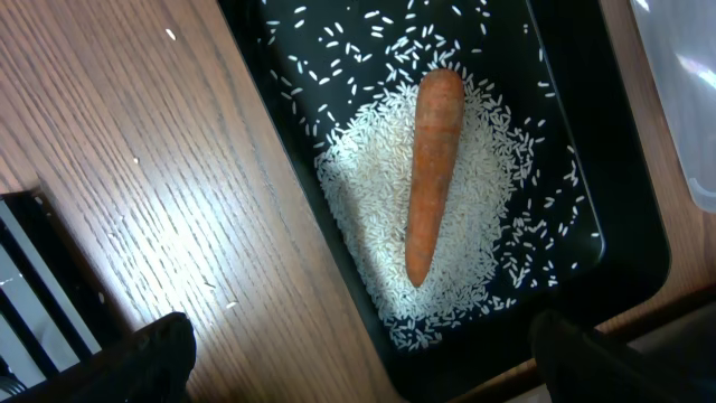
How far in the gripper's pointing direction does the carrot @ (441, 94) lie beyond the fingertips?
13.7 cm in the pointing direction.
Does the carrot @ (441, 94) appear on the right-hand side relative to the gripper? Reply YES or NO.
YES
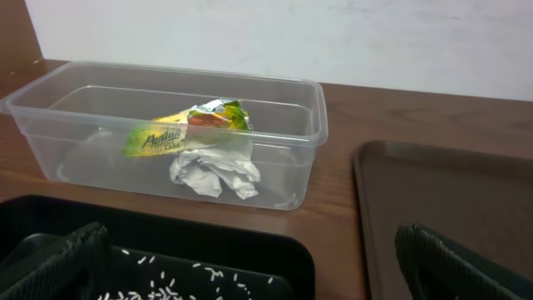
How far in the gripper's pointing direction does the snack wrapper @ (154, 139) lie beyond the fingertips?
18.5 cm in the pointing direction.
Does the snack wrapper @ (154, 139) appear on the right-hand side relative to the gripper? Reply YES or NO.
NO
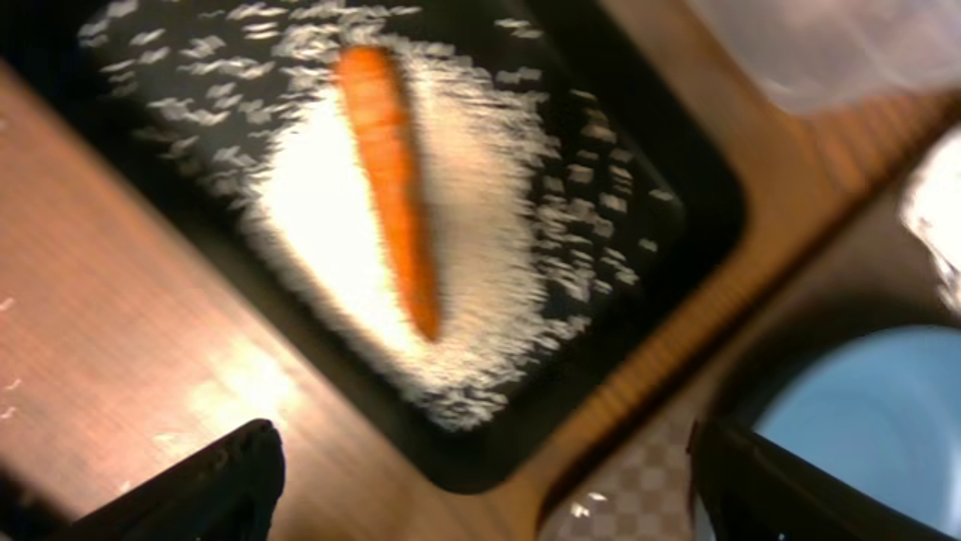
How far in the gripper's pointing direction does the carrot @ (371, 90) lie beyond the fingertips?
13.9 cm in the pointing direction.
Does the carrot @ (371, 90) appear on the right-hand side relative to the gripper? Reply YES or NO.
NO
